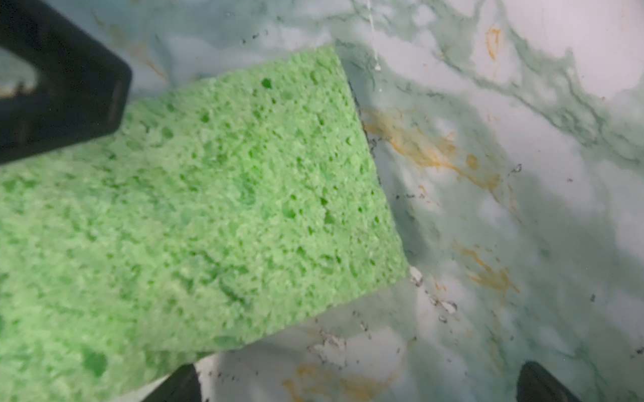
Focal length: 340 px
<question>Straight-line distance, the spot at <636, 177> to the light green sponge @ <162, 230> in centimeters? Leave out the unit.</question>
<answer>16.3</answer>
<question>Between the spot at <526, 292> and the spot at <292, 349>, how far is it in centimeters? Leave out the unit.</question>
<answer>8.2</answer>
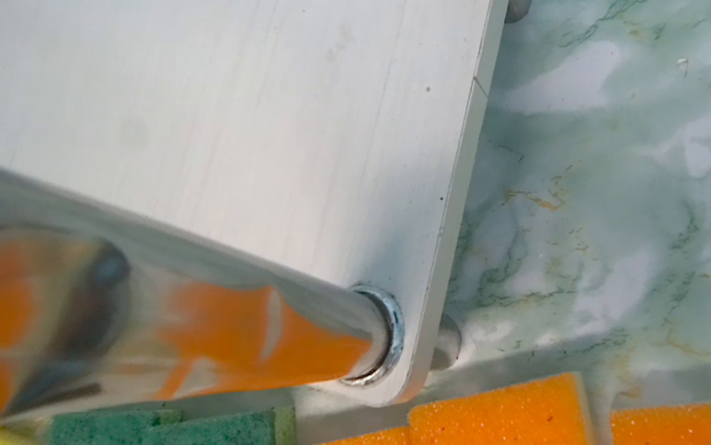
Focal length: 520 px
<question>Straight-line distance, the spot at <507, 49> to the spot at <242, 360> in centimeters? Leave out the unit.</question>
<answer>18.8</answer>
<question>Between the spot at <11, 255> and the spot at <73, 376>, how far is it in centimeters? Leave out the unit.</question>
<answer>2.3</answer>
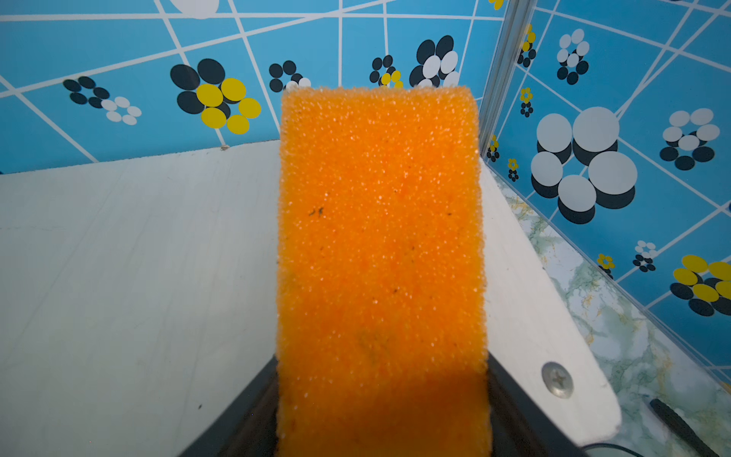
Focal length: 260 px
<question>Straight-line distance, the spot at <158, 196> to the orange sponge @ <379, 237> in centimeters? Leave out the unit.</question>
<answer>18.1</answer>
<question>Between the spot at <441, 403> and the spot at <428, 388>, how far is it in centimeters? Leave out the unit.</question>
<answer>0.6</answer>
